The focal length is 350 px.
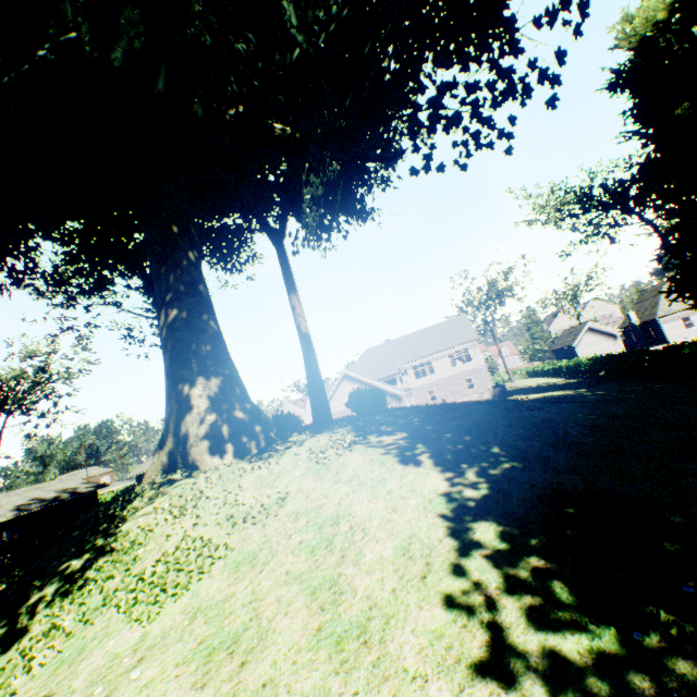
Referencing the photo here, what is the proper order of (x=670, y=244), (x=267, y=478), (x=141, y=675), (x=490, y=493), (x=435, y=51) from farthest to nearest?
1. (x=670, y=244)
2. (x=435, y=51)
3. (x=267, y=478)
4. (x=490, y=493)
5. (x=141, y=675)

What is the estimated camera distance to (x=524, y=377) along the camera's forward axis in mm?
65312

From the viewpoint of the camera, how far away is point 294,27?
7.76 m

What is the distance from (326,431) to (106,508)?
716 centimetres

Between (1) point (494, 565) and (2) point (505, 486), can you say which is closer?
(1) point (494, 565)

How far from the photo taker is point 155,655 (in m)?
4.11

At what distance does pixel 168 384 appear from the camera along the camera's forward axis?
36.5 feet

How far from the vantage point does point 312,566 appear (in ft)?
16.2

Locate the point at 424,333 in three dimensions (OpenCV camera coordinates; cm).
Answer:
(1109, -215, 5106)

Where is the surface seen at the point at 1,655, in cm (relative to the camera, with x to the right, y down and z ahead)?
(-552, 488, 555)

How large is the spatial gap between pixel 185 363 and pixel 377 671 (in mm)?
9627

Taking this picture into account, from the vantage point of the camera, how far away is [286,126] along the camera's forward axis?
36.2ft

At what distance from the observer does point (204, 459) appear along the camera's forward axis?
10.1 m

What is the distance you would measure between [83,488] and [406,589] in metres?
42.1

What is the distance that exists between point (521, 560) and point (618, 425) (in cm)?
571

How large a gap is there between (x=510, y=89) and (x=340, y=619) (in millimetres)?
14499

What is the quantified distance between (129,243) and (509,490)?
23249 millimetres

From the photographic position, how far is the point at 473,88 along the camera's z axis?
1095cm

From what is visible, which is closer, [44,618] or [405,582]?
[405,582]

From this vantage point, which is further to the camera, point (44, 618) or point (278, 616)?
point (44, 618)

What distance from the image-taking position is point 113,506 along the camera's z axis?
33.0 feet

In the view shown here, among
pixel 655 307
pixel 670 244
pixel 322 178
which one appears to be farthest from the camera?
pixel 655 307

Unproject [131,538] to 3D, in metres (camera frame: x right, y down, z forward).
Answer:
(-4.61, 4.03, 7.39)
